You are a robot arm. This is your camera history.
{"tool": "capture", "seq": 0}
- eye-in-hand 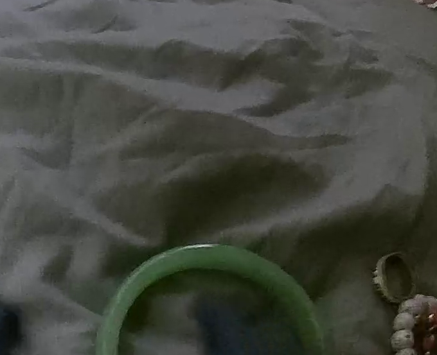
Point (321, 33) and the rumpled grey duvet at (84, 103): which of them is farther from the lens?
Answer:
point (321, 33)
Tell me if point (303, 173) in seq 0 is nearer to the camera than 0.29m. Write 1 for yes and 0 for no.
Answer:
1
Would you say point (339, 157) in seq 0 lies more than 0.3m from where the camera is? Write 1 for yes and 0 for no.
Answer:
0
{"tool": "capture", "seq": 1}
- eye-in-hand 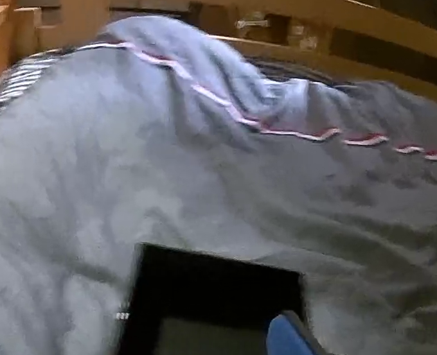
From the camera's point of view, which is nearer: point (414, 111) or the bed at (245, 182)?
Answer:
the bed at (245, 182)
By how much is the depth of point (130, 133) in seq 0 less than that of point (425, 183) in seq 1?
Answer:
0.371m
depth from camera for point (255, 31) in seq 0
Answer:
around 0.222m
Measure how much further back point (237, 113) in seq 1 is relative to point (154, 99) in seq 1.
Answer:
around 0.100m
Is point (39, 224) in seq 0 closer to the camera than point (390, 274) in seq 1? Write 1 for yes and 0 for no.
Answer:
1
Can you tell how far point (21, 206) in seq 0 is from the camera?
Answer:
around 0.119m
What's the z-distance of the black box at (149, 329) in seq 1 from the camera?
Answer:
around 0.273m
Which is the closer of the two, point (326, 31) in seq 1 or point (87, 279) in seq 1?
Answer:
point (87, 279) in seq 1
